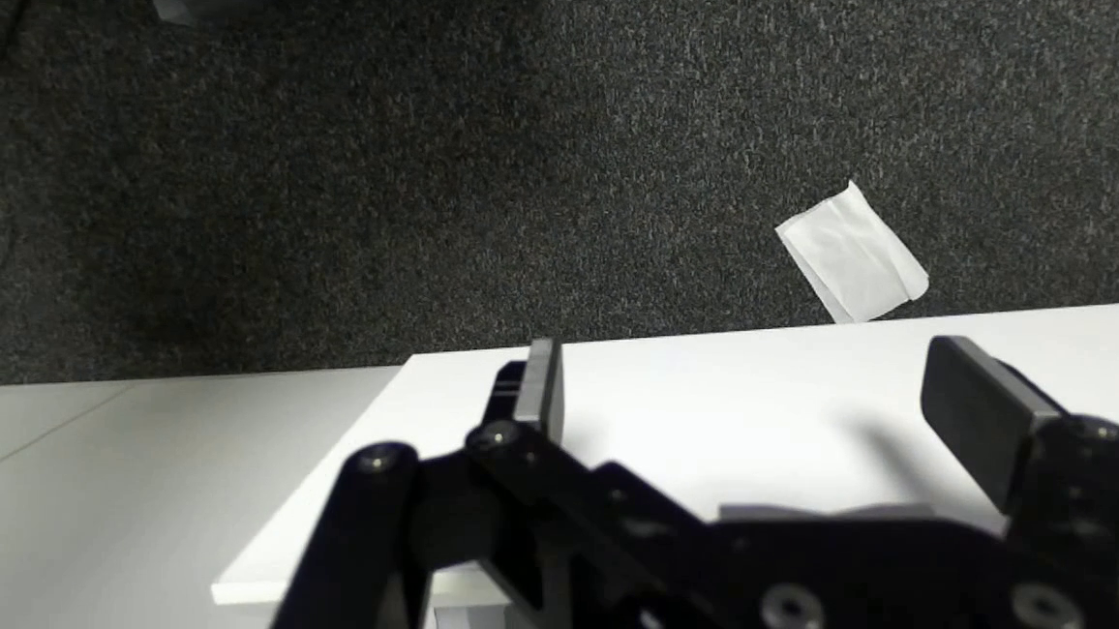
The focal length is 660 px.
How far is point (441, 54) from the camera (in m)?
0.940
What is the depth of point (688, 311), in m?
1.026
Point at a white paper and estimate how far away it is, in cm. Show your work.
Location: (855, 256)
Opposite edges: (812, 286), (893, 232)
Size in the image = sqrt((893 - 812)**2 + (286 - 232)**2) = 97 px
Physical size ~ 14.0 cm
Depth = focal length * physical size / size in the image = 660 * 14.0 / 97 = 95.3 cm
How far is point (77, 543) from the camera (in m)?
0.569
